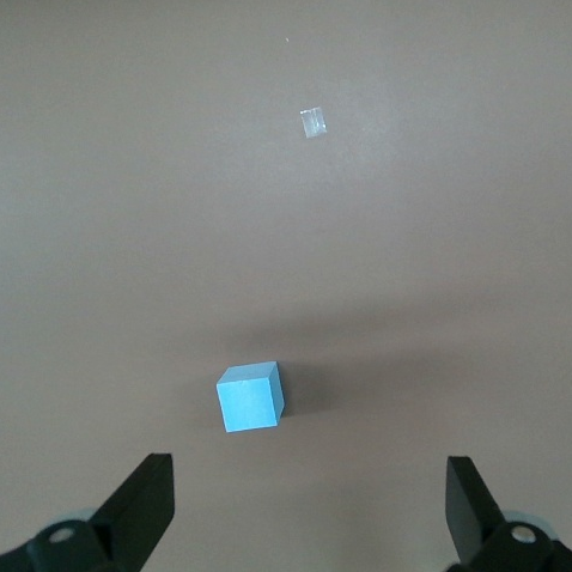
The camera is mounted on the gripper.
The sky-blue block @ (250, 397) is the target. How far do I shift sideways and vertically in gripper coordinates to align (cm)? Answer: left by 9.3 cm and down by 9.2 cm
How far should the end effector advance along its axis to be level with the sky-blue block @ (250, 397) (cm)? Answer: 35.7 cm
